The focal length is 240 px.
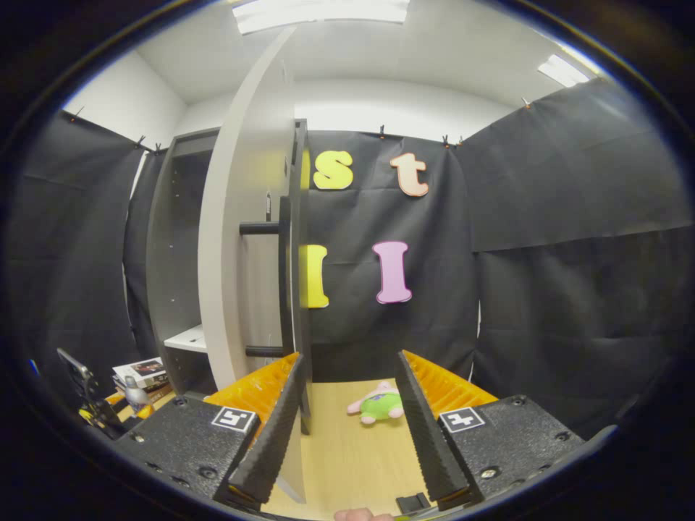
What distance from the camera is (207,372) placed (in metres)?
0.569

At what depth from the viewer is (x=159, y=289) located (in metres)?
0.447

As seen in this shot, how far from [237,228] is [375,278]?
2.955 feet

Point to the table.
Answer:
(347, 463)

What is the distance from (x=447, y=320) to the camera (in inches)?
38.77

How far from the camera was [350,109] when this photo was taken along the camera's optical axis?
1133mm

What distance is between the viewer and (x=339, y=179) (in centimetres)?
106.3

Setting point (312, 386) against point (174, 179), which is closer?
point (174, 179)

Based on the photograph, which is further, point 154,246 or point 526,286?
point 526,286

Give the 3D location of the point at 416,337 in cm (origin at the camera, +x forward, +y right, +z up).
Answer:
(98.6, 32.0, -40.3)

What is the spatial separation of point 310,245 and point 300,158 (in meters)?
0.577

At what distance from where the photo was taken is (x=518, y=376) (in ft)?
2.274

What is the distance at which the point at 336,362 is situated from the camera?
966mm

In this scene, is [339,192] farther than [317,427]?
Yes

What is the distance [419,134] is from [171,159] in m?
1.220

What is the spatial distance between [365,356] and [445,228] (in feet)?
2.531

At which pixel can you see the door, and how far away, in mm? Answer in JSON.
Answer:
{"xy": [242, 239], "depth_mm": 148}

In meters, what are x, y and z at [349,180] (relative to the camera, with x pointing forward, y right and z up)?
(1.067, 0.009, 0.441)

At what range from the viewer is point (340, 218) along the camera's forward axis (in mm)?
1048
